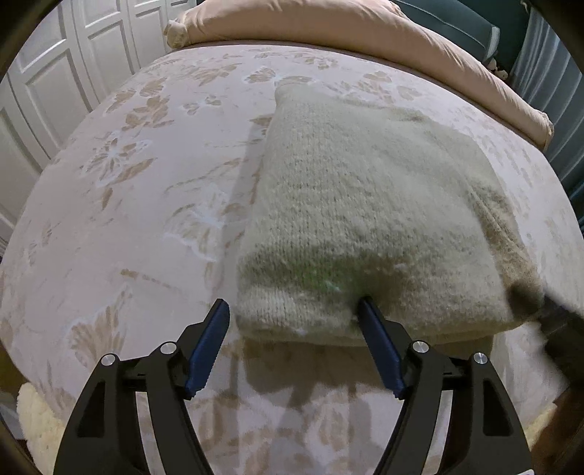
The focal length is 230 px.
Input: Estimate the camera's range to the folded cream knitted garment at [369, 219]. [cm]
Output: Approx. 10.4 centimeters.
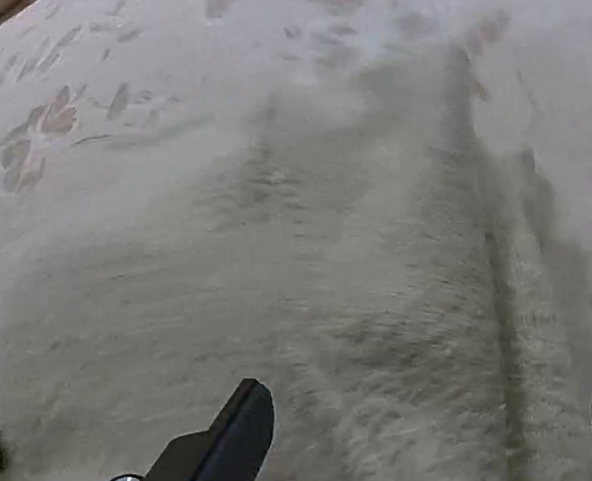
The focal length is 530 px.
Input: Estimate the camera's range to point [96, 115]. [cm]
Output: Approx. 43.6 centimeters.
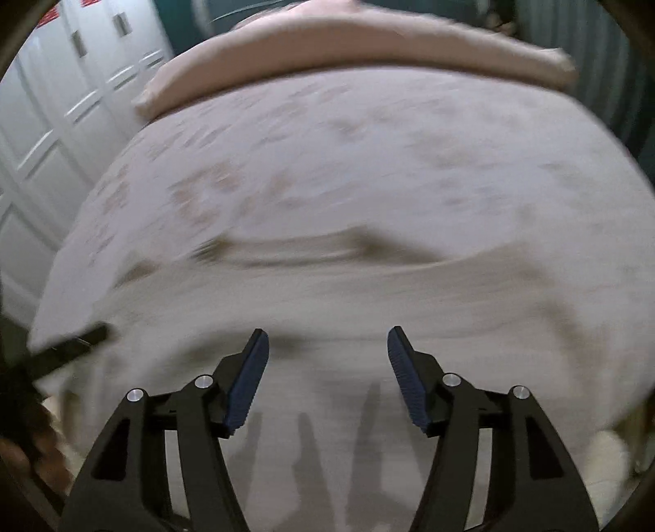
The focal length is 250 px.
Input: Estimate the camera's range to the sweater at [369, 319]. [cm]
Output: Approx. 18.8 centimeters.
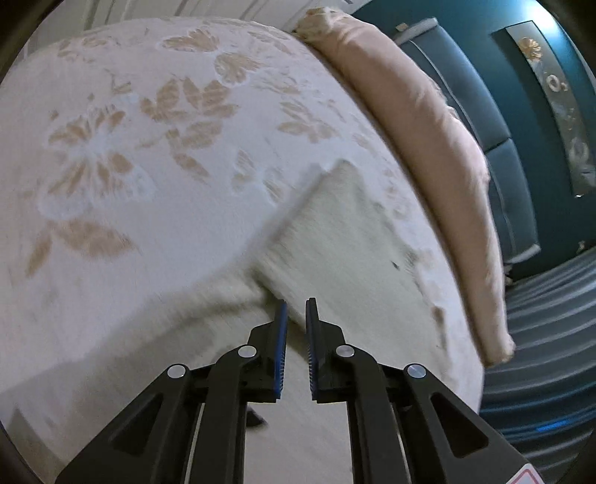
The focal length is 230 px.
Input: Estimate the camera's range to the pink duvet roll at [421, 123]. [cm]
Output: Approx. 45.2 centimeters.
